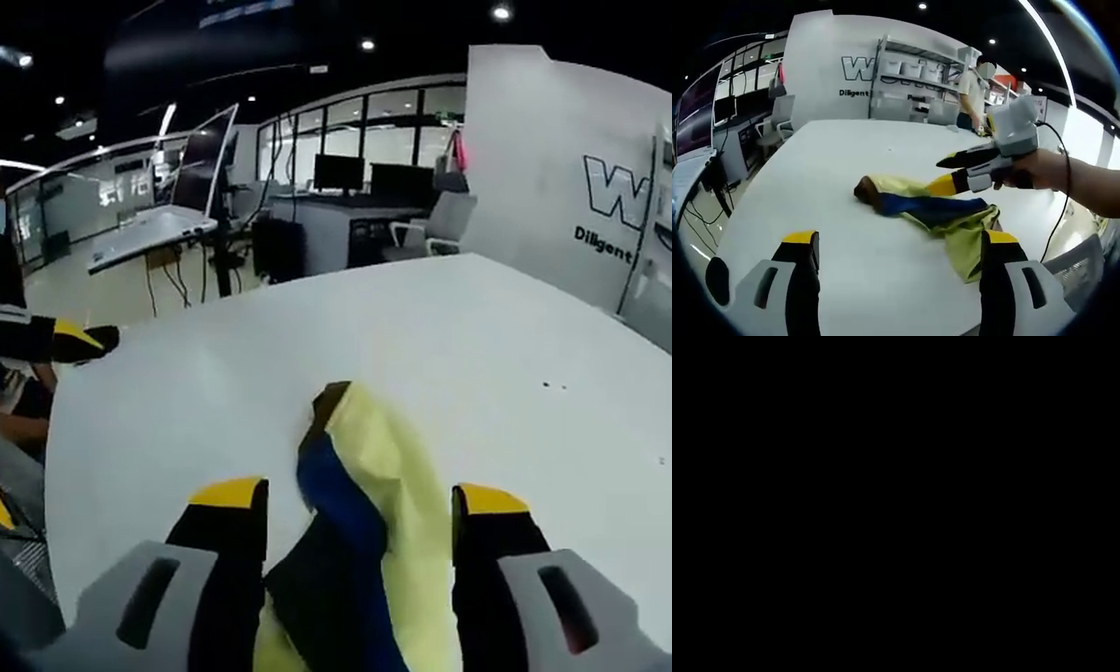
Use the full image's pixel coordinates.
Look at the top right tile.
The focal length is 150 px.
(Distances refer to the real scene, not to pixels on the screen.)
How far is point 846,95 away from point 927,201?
2.616 meters

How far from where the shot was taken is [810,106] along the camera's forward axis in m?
2.114

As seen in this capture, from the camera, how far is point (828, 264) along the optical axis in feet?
0.561

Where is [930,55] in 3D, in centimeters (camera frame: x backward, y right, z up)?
(-204.2, 54.9, 200.4)

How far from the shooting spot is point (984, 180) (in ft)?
0.575

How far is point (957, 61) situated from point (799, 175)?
2.872 meters

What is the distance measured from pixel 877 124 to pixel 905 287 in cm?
93.7

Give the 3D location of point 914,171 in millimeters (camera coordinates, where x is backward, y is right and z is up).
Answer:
(-459, 48, -10)

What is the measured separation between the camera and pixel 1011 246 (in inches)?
2.59

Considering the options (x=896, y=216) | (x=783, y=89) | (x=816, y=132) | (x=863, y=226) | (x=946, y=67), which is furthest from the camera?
(x=946, y=67)

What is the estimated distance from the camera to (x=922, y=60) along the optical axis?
93.13 inches

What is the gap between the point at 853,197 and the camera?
1.038ft

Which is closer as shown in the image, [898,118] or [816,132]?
[816,132]

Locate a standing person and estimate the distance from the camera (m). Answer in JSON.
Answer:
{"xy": [975, 94], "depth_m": 1.265}

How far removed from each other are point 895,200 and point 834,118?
2600 mm

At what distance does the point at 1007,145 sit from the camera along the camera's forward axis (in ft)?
0.487

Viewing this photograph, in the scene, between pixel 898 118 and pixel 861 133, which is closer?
pixel 861 133

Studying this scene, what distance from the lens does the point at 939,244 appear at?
0.769 feet
